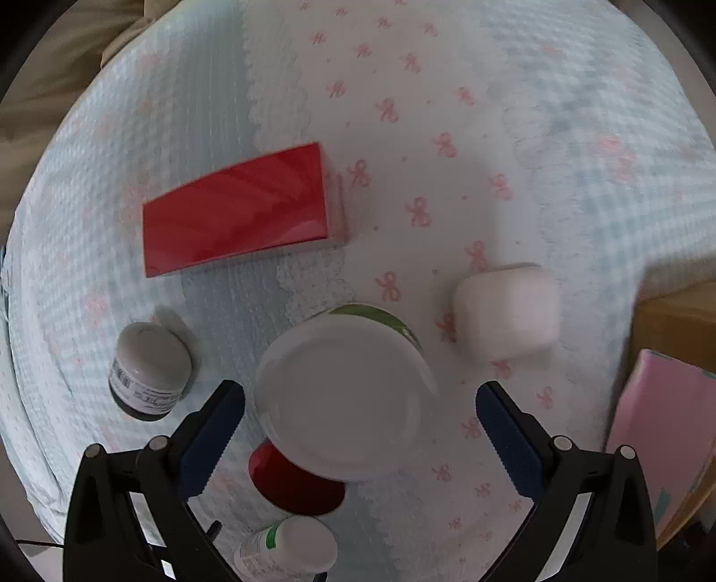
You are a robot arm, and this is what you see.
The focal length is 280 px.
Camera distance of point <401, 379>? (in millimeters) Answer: It's roughly 86 millimeters from the lens.
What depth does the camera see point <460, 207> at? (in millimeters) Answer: Around 122 millimeters.
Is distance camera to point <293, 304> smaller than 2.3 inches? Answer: No
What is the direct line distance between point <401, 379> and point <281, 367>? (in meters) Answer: About 0.040 meters, straight-line.
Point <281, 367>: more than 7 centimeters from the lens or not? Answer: Yes
